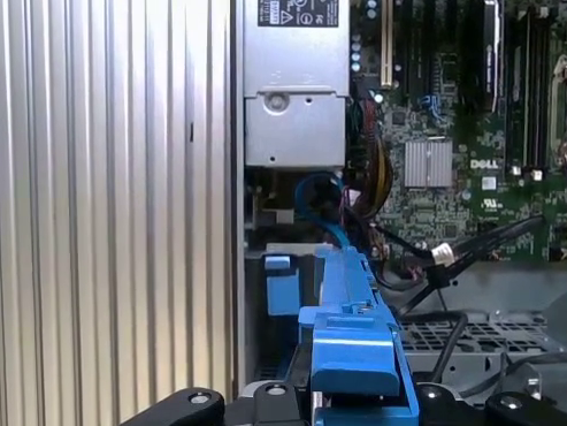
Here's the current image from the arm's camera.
Operator: What is the depth value of the surface at (206, 144)?
Robot: Roughly 45.6 cm.
Operator: Which is further into the scene, the surface at (500, 295) or the surface at (354, 213)?
Robot: I'd go with the surface at (500, 295).
Operator: What depth does the camera see the surface at (68, 238) at?
Robot: 46.7 cm, roughly.
Operator: Looking at this photo, what's the depth of the surface at (541, 334)?
Robot: Its depth is about 39.0 cm.
Operator: What's the as-the-crow-flies distance from the surface at (354, 213) to the surface at (541, 334)?
Robot: Approximately 21.0 cm.
Operator: Checking: how far is the surface at (539, 333) from my camera right now?
Robot: About 39.4 cm.
Operator: In this picture, how far from the camera is the surface at (200, 24)?
Robot: About 45.1 cm.
